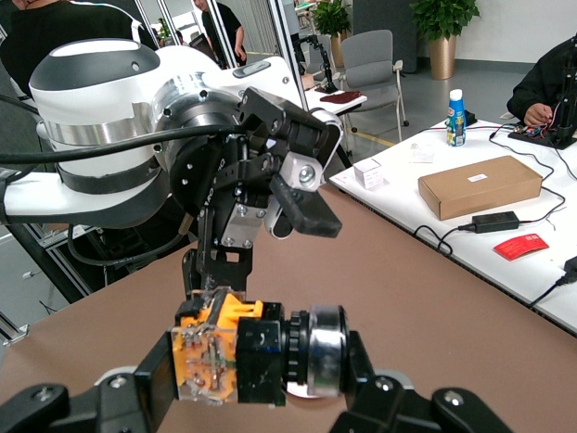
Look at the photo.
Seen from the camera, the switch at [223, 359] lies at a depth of 0.13 metres.
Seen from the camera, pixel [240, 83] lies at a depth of 0.32 metres.
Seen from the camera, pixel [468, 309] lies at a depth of 0.79 metres.
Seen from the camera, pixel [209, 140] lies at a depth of 0.27 metres.
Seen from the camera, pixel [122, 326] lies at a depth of 1.03 metres.
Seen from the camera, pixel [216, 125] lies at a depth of 0.26 metres.
